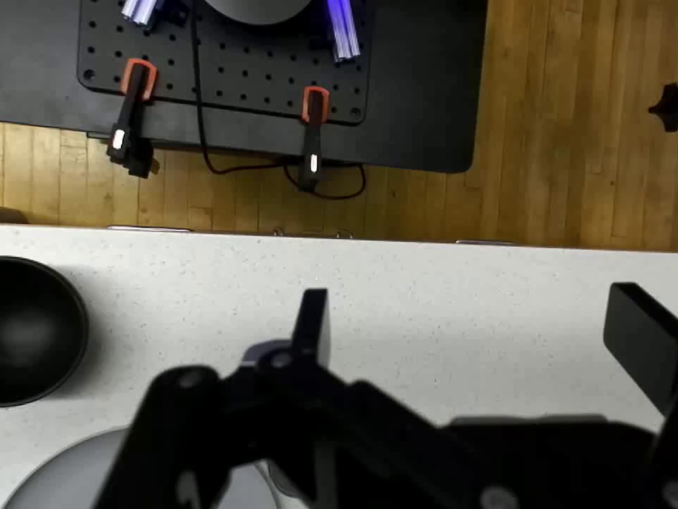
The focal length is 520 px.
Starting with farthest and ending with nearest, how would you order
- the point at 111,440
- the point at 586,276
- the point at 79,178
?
the point at 79,178
the point at 586,276
the point at 111,440

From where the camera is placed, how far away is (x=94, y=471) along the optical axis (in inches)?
20.05

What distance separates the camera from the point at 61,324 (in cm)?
48.3

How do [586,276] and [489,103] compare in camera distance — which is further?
[489,103]

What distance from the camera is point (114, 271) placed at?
0.499 meters

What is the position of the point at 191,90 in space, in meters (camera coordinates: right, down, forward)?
(-0.160, -0.179, 0.572)

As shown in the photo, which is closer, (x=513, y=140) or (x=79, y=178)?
(x=79, y=178)

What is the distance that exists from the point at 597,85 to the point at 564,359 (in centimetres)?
128.4

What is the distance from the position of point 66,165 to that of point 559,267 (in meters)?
1.220

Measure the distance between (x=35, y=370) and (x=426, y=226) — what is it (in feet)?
3.815

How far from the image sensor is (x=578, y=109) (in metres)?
1.562

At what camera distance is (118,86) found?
0.555 m

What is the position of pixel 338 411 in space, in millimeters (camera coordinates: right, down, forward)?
(0, 27, 90)

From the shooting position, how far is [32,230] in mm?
483

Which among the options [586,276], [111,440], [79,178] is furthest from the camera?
[79,178]

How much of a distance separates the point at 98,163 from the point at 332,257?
103.1cm

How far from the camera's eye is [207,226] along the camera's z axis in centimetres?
140.2

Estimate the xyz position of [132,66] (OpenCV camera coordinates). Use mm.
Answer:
(-214, -195, 549)

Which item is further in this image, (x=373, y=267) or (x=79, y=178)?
(x=79, y=178)

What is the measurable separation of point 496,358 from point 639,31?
1519 millimetres

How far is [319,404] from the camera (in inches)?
3.69

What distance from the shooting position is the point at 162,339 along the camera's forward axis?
514 mm

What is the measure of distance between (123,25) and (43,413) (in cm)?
39.3
